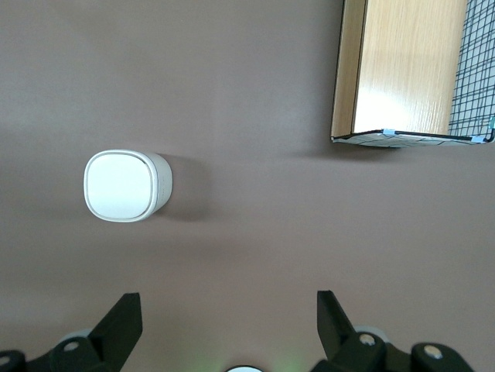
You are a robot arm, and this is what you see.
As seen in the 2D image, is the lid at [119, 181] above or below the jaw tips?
Above.
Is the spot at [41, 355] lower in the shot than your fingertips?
Yes.
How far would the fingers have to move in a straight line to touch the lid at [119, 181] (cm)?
43.5 cm.
